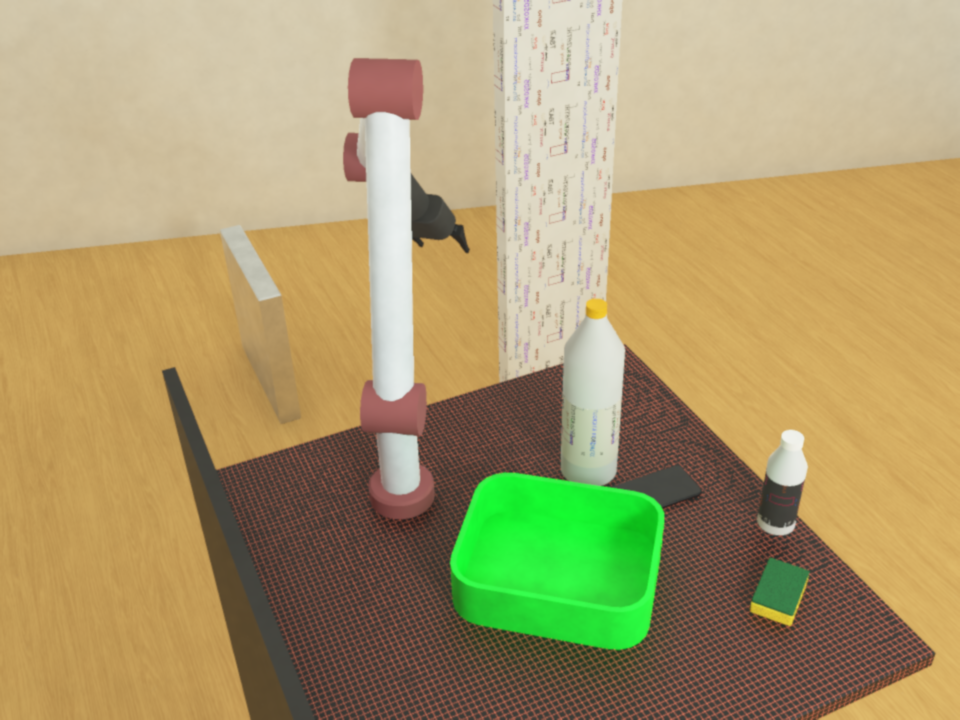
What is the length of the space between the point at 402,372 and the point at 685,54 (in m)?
2.80

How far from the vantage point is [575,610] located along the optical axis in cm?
137.5

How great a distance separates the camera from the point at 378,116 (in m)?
1.35

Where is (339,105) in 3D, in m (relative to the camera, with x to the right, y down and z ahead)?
(-0.501, -0.907, 3.795)

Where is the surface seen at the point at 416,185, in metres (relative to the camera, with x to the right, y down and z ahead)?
(-0.102, -0.281, 1.712)

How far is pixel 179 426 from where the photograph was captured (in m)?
1.55

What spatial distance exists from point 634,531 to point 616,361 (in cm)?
25.7

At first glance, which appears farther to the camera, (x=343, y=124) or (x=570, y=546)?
(x=343, y=124)

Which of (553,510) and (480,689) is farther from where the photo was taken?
(553,510)

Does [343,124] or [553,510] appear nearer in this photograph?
[553,510]

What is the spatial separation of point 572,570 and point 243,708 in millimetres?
1138

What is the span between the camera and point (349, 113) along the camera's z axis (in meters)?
3.82

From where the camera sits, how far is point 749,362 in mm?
3284

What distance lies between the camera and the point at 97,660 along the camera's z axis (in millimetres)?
2437

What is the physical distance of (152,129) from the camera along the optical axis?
373.3 cm

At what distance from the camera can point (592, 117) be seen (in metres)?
2.59

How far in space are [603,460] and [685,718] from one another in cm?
42.7
